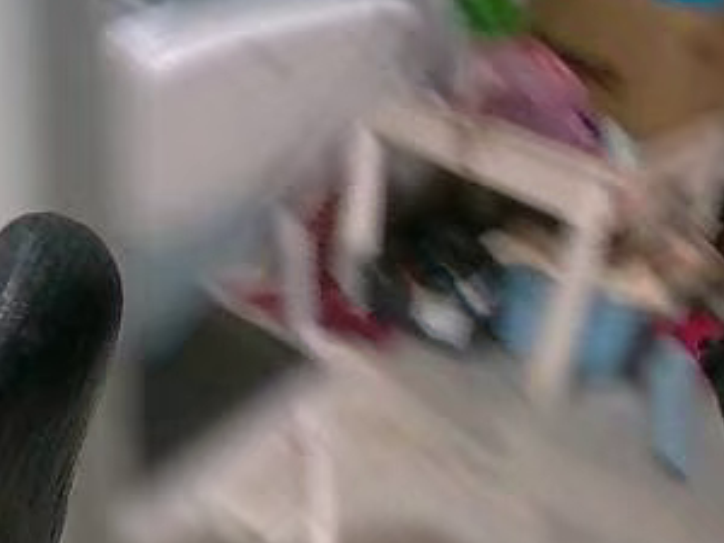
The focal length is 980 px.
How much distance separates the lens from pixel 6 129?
0.274m

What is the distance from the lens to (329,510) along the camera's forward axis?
38.06 inches

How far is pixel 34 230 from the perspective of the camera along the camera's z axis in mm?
94

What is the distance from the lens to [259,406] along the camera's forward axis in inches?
31.57

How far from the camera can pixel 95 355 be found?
0.308ft

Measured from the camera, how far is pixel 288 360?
33.59 inches

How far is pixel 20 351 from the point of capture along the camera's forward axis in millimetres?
77

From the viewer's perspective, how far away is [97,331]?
0.094 meters

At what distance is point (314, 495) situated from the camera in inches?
38.03
